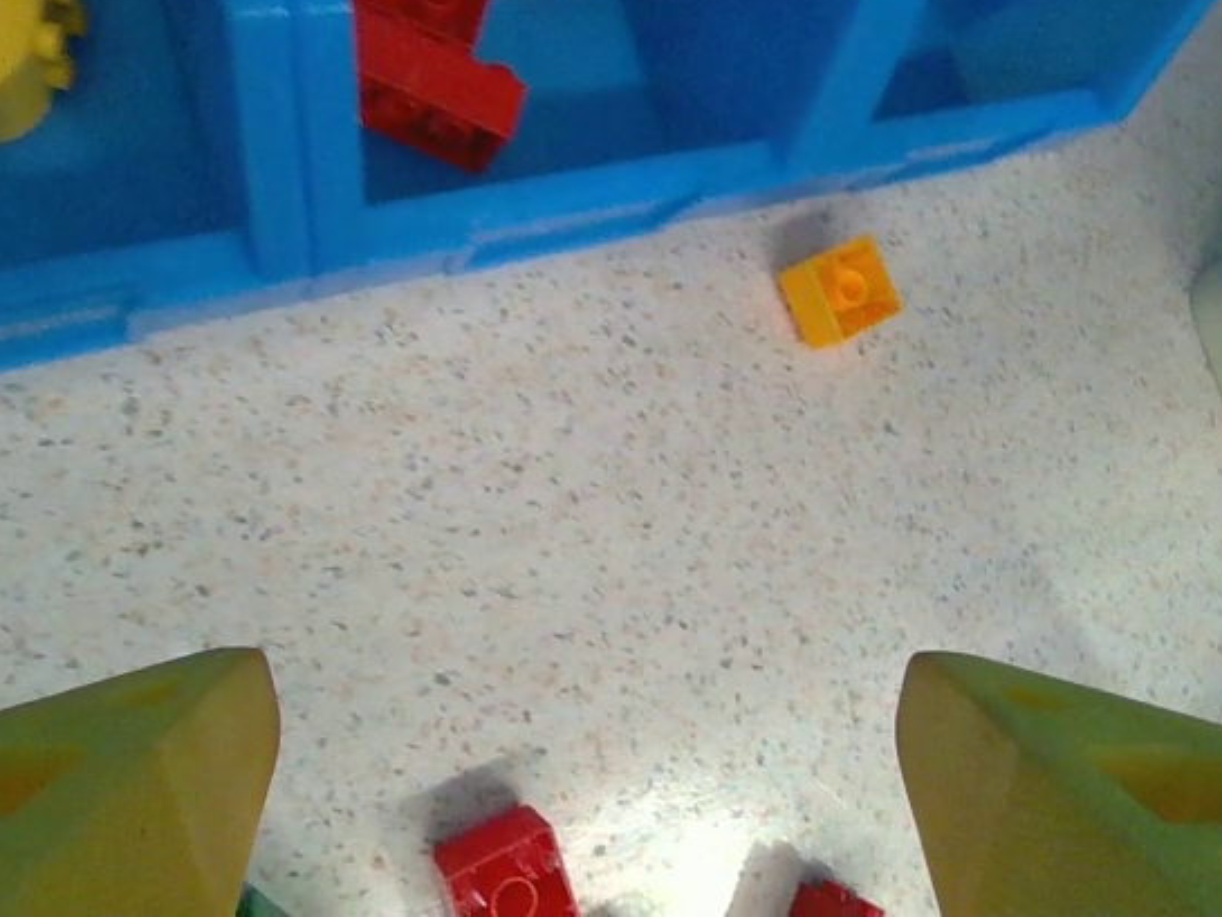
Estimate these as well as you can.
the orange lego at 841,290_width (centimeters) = 3.9
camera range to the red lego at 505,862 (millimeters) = 236
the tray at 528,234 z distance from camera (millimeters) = 242
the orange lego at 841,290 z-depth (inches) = 12.5
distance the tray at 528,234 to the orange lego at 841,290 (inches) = 5.3
